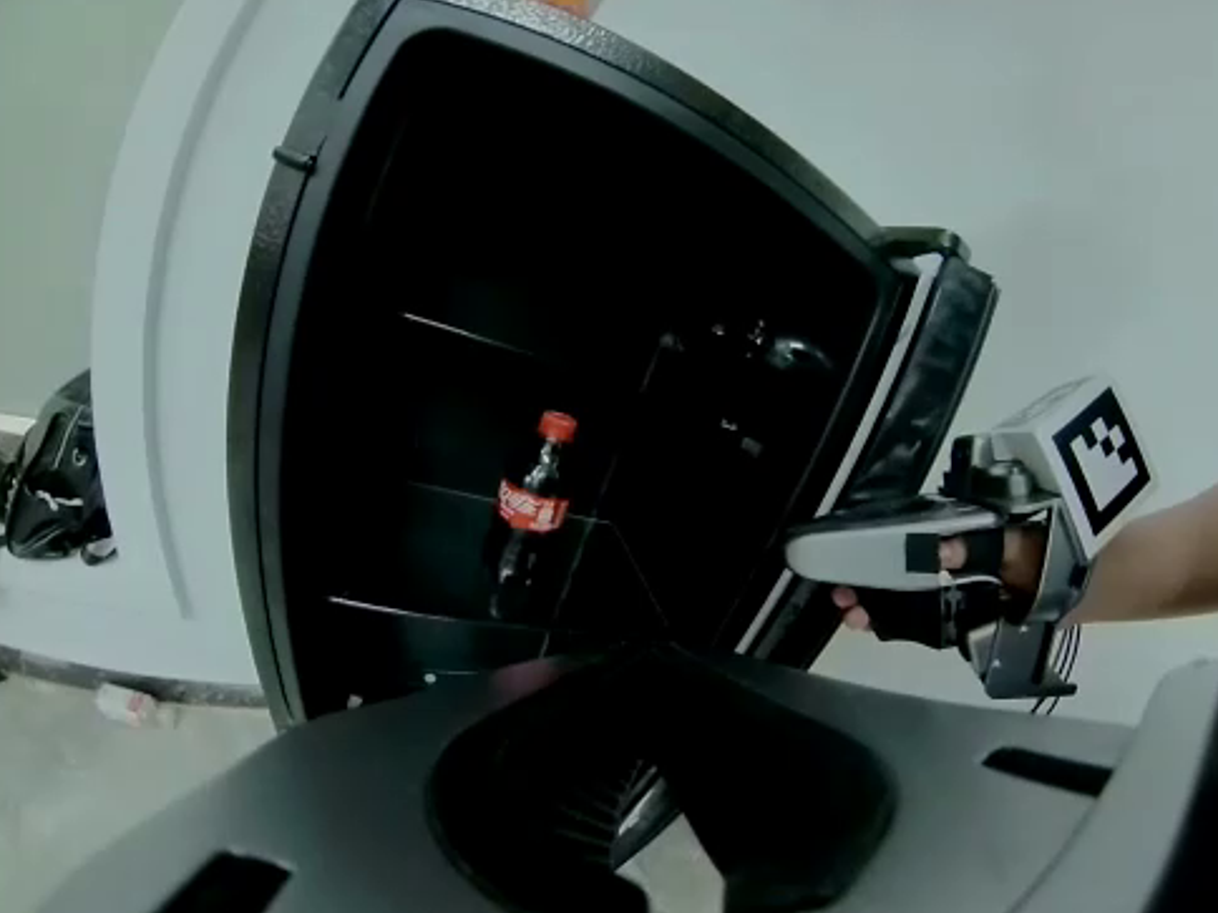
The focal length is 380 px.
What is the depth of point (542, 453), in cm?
30.8
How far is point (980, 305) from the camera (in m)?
0.200
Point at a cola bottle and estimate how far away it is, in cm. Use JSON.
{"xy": [534, 504], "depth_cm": 30.2}
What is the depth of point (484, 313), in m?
0.417
